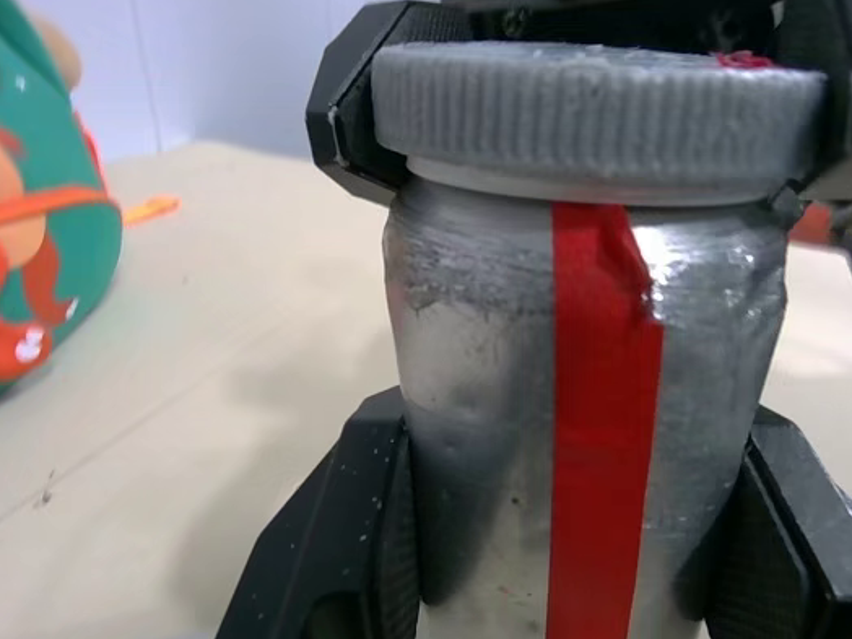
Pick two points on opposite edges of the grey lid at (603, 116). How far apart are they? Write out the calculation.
Physical size ~ 4.3 cm
Edges: (373, 94), (813, 137)
Apparent size = sqrt((813 - 373)**2 + (137 - 94)**2) = 442 px
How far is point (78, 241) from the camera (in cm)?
33.2
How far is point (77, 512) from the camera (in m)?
0.268
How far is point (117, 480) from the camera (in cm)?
28.7
